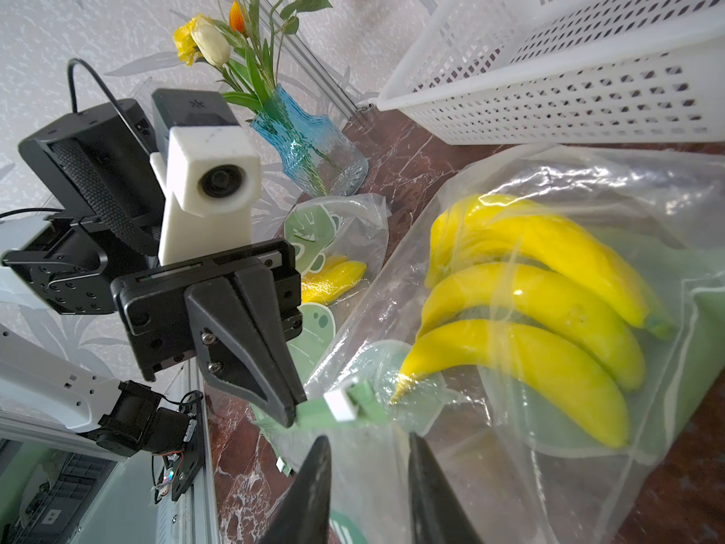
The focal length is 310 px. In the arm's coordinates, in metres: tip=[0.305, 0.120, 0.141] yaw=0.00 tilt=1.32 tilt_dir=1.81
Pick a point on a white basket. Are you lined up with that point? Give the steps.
White basket: pixel (523, 70)
Spot straight below the gripper: (536, 511)
Error right in the image ≈ 0.103 m (measured parallel to the ground, though from here the point appears left of the landing spot)
Error up in the image ≈ 0.192 m
Image right, in the arm's axes = (cos(yaw), sin(yaw)) = (cos(0.00), sin(0.00)) = (1.000, 0.000)
Image up, in the arm's axes = (-sin(yaw), cos(yaw)) = (0.000, 1.000)
Move = error right × image right + error up × image up = 0.103 × (1.000, 0.000) + 0.192 × (0.000, 1.000) = (0.103, 0.192) m
Target = tip + move = (0.305, 0.120) + (0.103, 0.192) = (0.408, 0.312) m
Distance to move = √(0.103² + 0.192²) = 0.218 m
Lined up (within 0.02 m)? 0.218 ≥ 0.02, so no
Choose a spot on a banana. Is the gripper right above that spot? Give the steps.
Banana: pixel (520, 350)
Spot straight below the gripper: (536, 511)
Error right in the image ≈ 0.028 m (measured parallel to the ground, though from here the point appears left of the landing spot)
Error up in the image ≈ 0.066 m
Image right, in the arm's axes = (cos(yaw), sin(yaw)) = (cos(0.00), sin(0.00)) = (1.000, 0.000)
Image up, in the arm's axes = (-sin(yaw), cos(yaw)) = (0.000, 1.000)
Move = error right × image right + error up × image up = 0.028 × (1.000, 0.000) + 0.066 × (0.000, 1.000) = (0.028, 0.066) m
Target = tip + move = (0.305, 0.120) + (0.028, 0.066) = (0.333, 0.186) m
Distance to move = √(0.028² + 0.066²) = 0.072 m
Lined up (within 0.02 m)? 0.072 ≥ 0.02, so no
